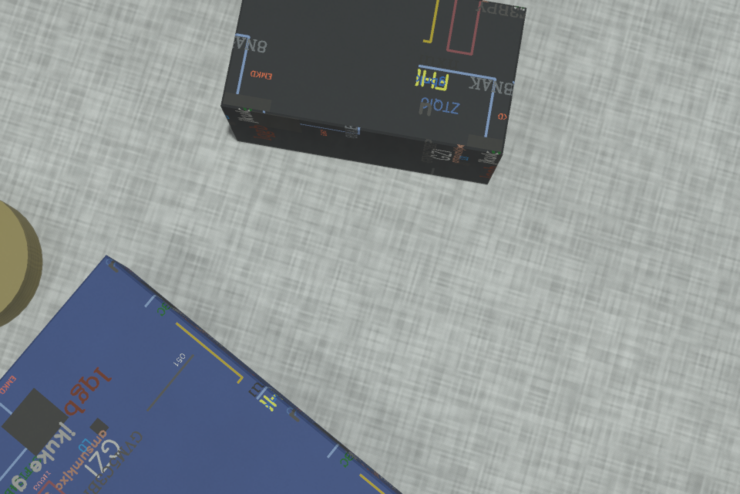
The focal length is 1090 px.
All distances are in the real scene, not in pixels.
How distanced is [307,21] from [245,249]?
0.095 m

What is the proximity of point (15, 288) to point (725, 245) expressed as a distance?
10.81 inches

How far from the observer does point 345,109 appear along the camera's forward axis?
385 millimetres

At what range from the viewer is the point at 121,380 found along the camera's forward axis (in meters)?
0.384

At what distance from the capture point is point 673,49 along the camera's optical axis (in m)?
0.442

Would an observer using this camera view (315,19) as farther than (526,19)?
No

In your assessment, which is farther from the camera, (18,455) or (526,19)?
(526,19)

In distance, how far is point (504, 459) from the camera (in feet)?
1.372

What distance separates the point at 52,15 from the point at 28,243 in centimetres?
9.8

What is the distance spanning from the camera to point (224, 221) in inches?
17.00

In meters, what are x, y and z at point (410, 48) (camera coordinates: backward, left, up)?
(-0.388, -0.014, 0.071)

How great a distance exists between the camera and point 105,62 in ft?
1.449

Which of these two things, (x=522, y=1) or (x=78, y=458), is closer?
(x=78, y=458)

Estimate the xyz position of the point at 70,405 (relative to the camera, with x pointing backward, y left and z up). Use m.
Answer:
(-0.383, 0.105, -0.056)

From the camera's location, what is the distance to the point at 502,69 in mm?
387

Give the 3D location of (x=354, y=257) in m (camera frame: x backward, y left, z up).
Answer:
(-0.430, 0.006, -0.004)

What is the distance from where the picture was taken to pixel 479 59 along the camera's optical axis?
15.27 inches

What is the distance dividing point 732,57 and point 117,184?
253 millimetres

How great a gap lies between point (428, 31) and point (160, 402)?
0.162m

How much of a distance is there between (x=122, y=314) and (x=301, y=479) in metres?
0.086

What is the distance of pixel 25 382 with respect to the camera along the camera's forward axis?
38.4cm
